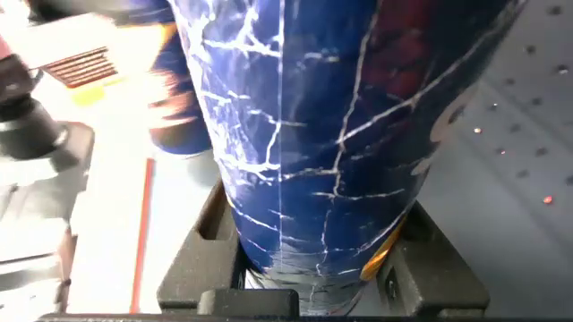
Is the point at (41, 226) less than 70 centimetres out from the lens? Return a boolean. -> true
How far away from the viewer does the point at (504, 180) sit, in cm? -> 24.5 centimetres
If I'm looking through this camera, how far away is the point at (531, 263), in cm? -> 20.9 centimetres
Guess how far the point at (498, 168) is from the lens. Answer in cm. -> 24.7 centimetres
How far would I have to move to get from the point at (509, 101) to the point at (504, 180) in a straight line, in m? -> 0.066 metres
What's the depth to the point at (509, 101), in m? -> 0.228 metres
